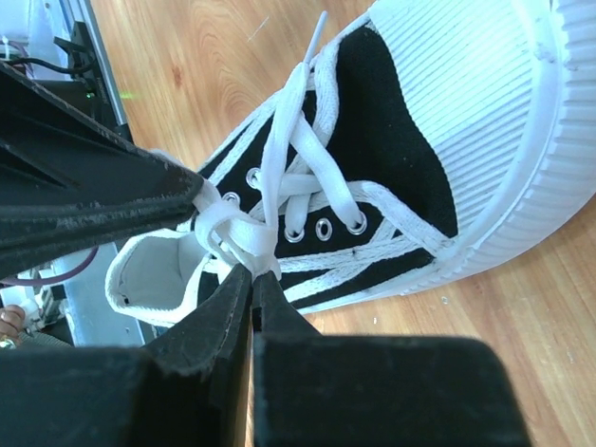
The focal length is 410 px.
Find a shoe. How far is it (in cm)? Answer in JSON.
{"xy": [469, 100], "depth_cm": 10.8}
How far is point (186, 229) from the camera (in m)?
0.231
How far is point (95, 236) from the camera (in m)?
0.121
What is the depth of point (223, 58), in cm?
26.2
